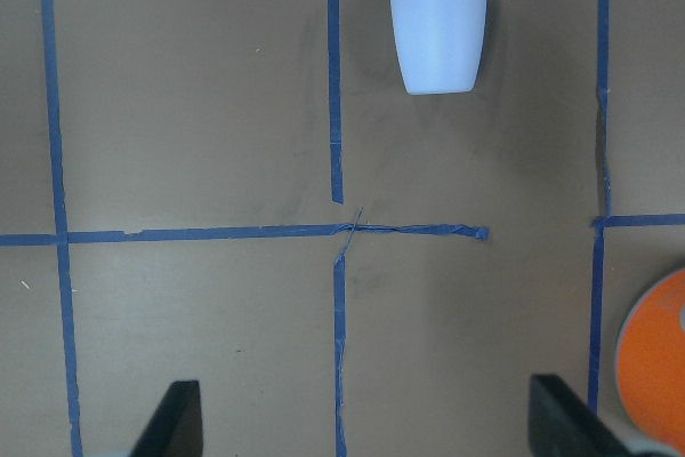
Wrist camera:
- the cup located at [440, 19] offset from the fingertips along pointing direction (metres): 0.26
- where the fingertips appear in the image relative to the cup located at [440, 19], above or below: below
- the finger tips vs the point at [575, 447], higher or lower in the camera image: higher
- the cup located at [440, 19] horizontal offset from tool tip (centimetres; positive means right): 7
